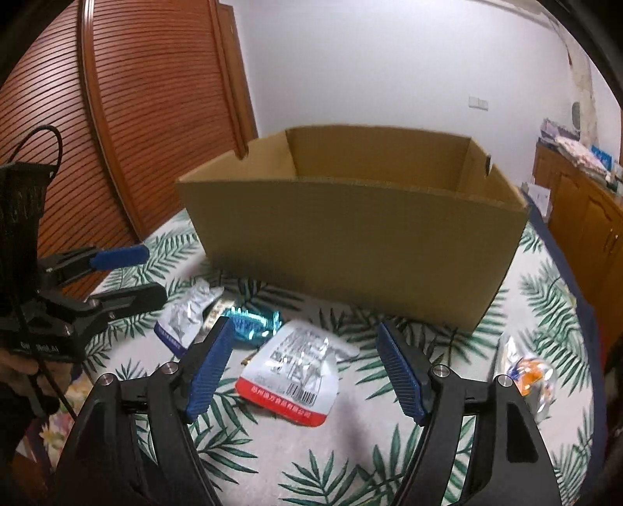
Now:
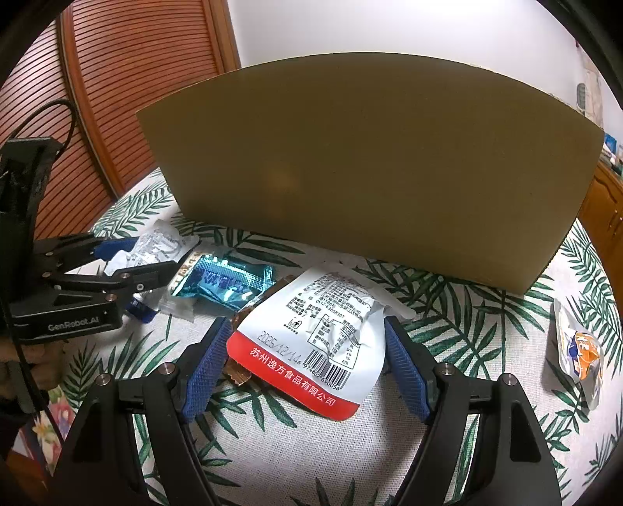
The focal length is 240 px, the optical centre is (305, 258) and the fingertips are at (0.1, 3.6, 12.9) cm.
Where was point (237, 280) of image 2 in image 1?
[256, 323]
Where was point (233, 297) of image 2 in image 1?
[255, 335]
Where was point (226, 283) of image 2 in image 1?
[249, 327]
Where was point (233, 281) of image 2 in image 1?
[253, 325]
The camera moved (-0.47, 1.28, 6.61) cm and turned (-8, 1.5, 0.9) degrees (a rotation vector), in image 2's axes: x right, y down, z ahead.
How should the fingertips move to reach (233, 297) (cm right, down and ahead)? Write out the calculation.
In image 1: (255, 335)
Lens distortion: small
Without the rotation = (255, 335) rotated by (8, -1.5, -0.9) degrees = (251, 301)
Disparity in x = 251 - 233 = 18 px
Pixels from centre = 251 - 305 = -54 px
Depth = (focal length · move right - pixels from centre · move ahead) / disparity = (240 · (-0.47) - (-54) · 6.61) / 18 = (-112.8 - (-356.94)) / 18 = 244.14 / 18 = 13.6 cm
Right of the camera ≈ -4.2 cm
Down from the camera ≈ 2.3 cm
Offset = (right, down, depth) - fingertips = (-4.2, 2.3, 13.6) - (0.1, 3.6, 12.9) = (-4.3, -1.3, 0.7) cm
Between the fingers? maybe
